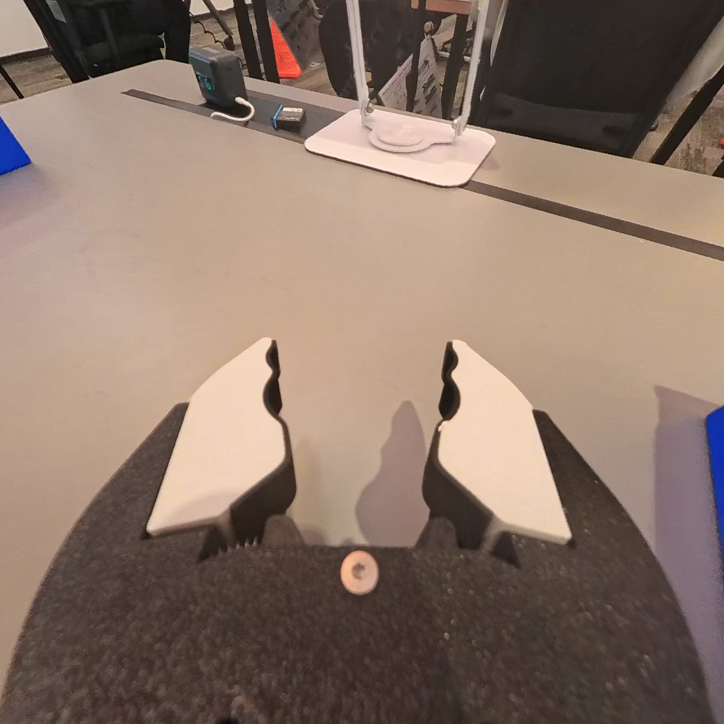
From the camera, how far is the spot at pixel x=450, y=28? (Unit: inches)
about 127.1 inches
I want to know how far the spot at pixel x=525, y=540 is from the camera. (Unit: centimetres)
about 5.8 centimetres
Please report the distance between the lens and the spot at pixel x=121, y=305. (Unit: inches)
about 9.7 inches
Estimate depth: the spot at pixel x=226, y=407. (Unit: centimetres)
about 8.7 centimetres
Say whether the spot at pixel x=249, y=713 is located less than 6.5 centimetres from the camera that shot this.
yes
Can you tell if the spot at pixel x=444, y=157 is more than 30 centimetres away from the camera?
yes
